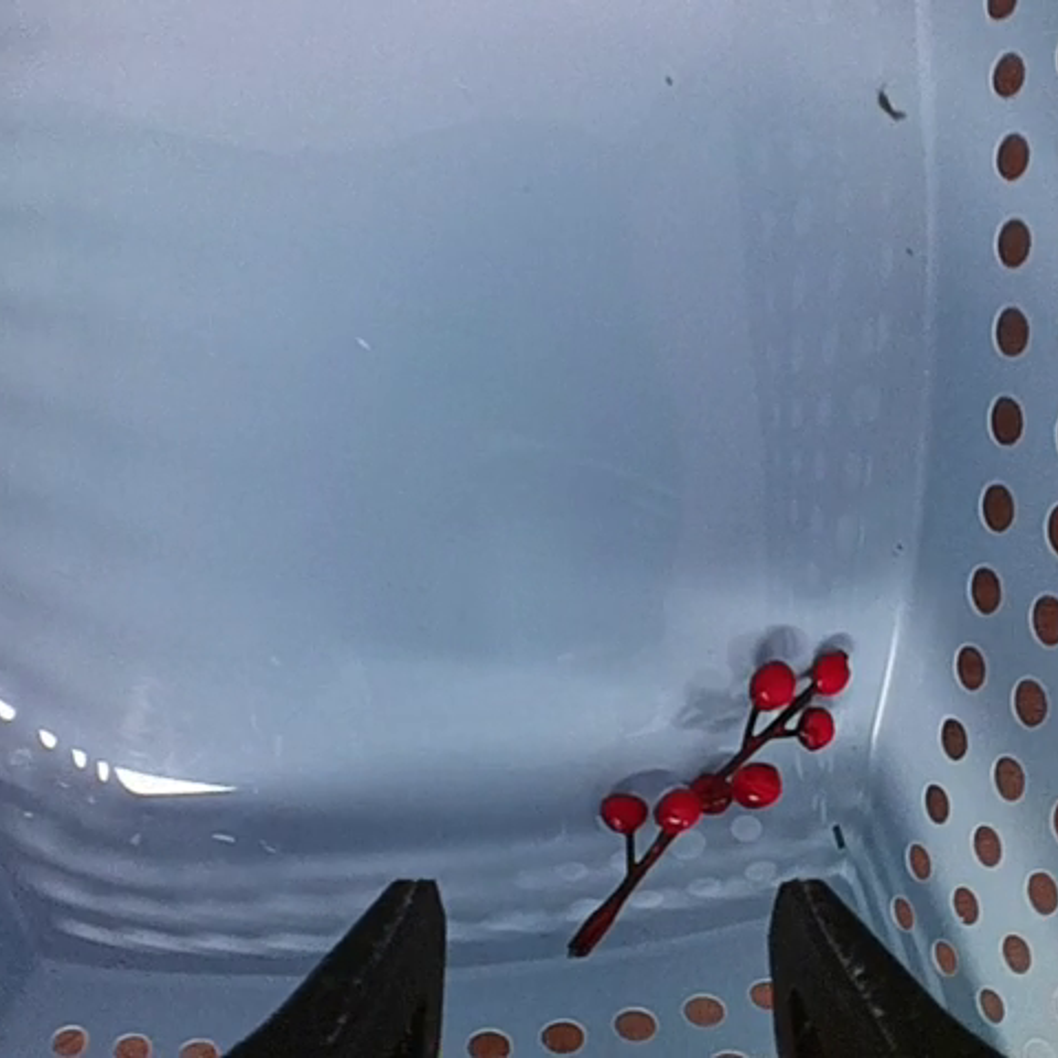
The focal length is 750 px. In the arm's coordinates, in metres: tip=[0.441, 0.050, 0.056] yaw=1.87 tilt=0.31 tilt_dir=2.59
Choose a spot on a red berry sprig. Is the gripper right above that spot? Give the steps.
Red berry sprig: at (743, 783)
Where the gripper would land: (553, 777)
Gap right in the image ≈ 0.037 m
Gap up in the image ≈ -0.006 m
Image right, in the arm's axes = (cos(yaw), sin(yaw)) = (cos(1.87), sin(1.87)) = (-0.295, 0.956)
Image up, in the arm's axes = (-sin(yaw), cos(yaw)) = (-0.956, -0.295)
Move = gap right * image right + gap up * image up = 0.037 * (-0.295, 0.956) + (-0.006) * (-0.956, -0.295) = (-0.005, 0.037) m
Goal = tip + move = (0.441, 0.050) + (-0.005, 0.037) = (0.436, 0.087) m
Length of the move = sqrt((-0.005)^2 + 0.037^2) = 0.037 m
Lined up (within 0.02 m)? 0.037 >= 0.02, so no
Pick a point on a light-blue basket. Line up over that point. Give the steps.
Light-blue basket: at (391, 386)
Where the gripper would land: (553, 777)
Gap right in the image ≈ -0.022 m
Gap up in the image ≈ 0.071 m
Image right, in the arm's axes = (cos(yaw), sin(yaw)) = (cos(1.87), sin(1.87)) = (-0.295, 0.956)
Image up, in the arm's axes = (-sin(yaw), cos(yaw)) = (-0.956, -0.295)
Move = gap right * image right + gap up * image up = -0.022 * (-0.295, 0.956) + 0.071 * (-0.956, -0.295) = (-0.061, -0.042) m
Goal = tip + move = (0.441, 0.050) + (-0.061, -0.042) = (0.380, 0.008) m
Length of the move = sqrt((-0.061)^2 + (-0.042)^2) = 0.074 m
Lined up before the move (within 0.02 m)? 0.074 >= 0.02, so no
